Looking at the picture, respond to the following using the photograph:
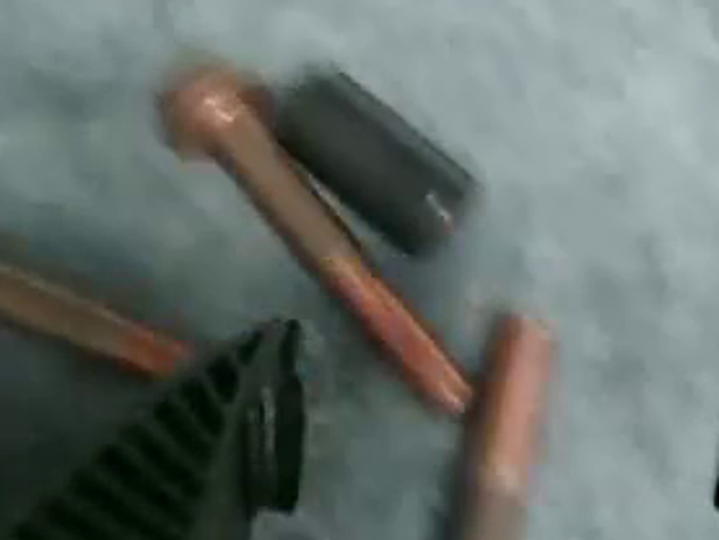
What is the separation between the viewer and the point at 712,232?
0.672 feet

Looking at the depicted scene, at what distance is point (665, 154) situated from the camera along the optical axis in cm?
21.1

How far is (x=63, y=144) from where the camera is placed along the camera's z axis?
8.40 inches

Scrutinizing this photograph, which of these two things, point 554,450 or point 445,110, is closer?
point 554,450

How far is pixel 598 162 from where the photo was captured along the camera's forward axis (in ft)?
0.691

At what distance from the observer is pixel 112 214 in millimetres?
208

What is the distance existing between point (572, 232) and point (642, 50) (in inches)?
1.65

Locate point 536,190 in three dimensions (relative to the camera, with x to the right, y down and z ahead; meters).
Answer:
(0.032, -0.014, 0.209)

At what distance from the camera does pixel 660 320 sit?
0.199m

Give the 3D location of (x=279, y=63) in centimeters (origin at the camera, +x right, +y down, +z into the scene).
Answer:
(-1.5, -3.9, 21.9)

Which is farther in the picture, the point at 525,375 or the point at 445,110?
the point at 445,110

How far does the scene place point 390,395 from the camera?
0.195 m

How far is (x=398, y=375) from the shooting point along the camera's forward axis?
0.640 ft

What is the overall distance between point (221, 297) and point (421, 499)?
48 millimetres

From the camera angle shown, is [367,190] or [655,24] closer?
[367,190]

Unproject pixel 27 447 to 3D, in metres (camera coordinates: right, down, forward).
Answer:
(-0.053, 0.028, 0.193)

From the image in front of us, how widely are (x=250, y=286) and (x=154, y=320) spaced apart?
17 millimetres

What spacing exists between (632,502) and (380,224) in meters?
0.059

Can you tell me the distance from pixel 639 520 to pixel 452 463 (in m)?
0.030

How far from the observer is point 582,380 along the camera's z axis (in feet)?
0.640

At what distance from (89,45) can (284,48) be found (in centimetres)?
3.7
